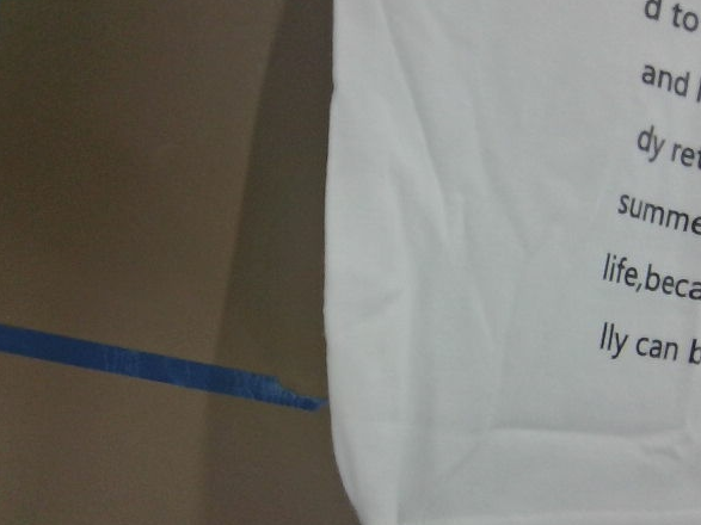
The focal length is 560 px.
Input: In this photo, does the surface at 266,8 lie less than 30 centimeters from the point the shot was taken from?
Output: Yep
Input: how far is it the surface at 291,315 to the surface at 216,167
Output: 5.7 centimeters
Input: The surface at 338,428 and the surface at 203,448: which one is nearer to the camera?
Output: The surface at 338,428
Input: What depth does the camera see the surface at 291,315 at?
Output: 19.5 centimeters
